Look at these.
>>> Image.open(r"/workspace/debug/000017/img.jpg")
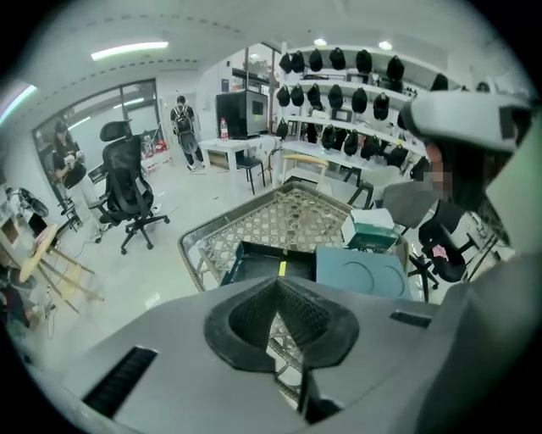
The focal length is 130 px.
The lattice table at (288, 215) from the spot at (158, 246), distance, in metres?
Best guess: 1.401 m.
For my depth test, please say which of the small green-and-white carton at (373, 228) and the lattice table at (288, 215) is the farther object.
The lattice table sits farther back.
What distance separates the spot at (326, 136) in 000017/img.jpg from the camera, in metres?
Roughly 1.176 m from the viewpoint.
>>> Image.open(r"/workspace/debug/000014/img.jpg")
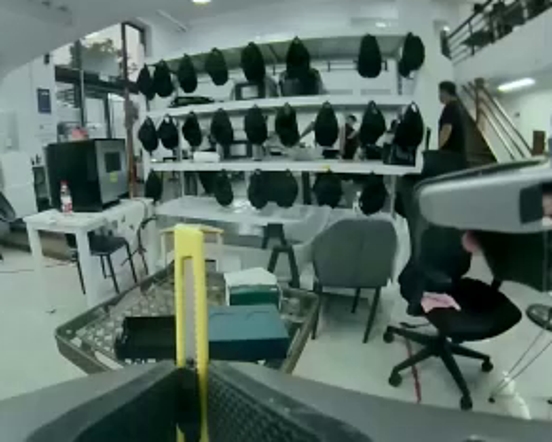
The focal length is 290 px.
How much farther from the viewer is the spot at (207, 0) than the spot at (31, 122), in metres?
Roughly 2.411 m.
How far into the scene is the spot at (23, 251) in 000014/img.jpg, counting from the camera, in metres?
It's 2.596 m away.
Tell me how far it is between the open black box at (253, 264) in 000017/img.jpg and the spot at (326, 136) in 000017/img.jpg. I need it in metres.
It's about 1.446 m.
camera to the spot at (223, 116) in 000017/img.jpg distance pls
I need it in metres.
Close to 1.075 m.
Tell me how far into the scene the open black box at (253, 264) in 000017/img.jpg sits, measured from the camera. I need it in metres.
The depth is 0.312 m.
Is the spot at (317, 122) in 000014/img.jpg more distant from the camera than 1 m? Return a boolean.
true
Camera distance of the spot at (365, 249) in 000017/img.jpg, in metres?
Roughly 0.357 m.
